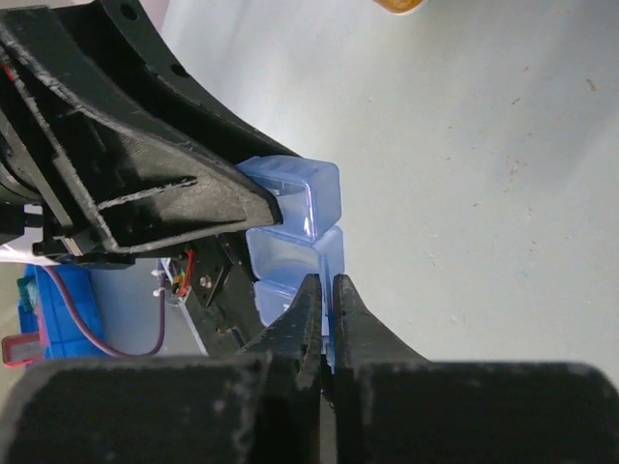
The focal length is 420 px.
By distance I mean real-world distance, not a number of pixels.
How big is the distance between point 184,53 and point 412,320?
1.502 ft

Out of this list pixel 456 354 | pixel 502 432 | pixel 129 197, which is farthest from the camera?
pixel 456 354

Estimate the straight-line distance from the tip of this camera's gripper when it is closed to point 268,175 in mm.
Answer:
46

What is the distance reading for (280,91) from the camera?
39.0cm

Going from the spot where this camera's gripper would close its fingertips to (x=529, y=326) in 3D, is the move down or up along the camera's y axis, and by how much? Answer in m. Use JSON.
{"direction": "down", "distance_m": 0.034}

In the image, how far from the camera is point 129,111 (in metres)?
0.162

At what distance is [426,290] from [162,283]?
398mm

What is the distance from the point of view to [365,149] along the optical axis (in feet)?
1.025

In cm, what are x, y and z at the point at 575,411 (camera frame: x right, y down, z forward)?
(2.0, 1.4, 3.1)

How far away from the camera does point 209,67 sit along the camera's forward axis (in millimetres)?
495

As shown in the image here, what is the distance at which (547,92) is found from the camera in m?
0.216

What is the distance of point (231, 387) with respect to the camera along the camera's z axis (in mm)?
33

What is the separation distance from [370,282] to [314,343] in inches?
8.73

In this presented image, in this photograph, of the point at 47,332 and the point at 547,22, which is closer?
the point at 547,22

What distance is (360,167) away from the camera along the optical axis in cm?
31.5

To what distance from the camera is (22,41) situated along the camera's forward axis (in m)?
0.152

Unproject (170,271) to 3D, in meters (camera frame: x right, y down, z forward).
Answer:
(-0.181, 0.051, 0.554)

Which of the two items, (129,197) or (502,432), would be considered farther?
(129,197)

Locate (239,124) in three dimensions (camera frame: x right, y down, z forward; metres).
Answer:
(-0.030, -0.046, 0.181)

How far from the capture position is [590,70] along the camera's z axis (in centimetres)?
20.1

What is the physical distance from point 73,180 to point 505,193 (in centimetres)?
21.7

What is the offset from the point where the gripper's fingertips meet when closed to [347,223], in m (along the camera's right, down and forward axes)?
(0.023, -0.024, 0.175)

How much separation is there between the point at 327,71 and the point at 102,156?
0.721 feet

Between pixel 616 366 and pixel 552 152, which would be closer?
pixel 616 366

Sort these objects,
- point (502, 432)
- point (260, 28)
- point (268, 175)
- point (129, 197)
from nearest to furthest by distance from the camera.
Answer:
1. point (502, 432)
2. point (268, 175)
3. point (129, 197)
4. point (260, 28)

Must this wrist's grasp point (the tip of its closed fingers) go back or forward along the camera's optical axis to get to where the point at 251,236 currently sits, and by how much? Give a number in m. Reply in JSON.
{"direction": "forward", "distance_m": 0.025}
